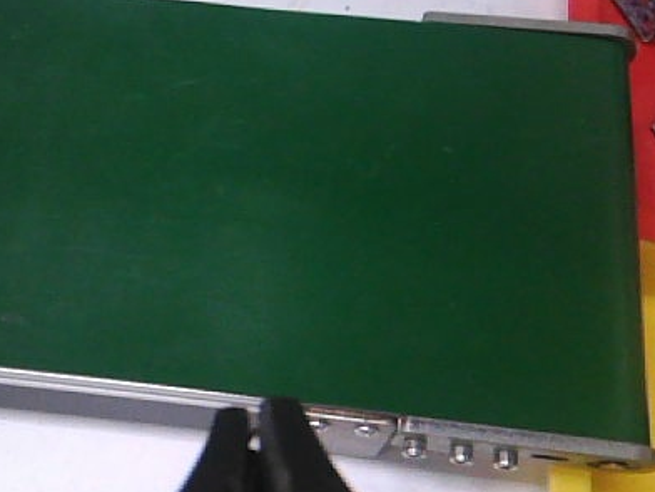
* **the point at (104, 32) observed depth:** 0.302 m
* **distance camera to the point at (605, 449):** 0.257 m
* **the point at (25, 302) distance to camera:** 0.263 m
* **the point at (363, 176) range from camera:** 0.288 m
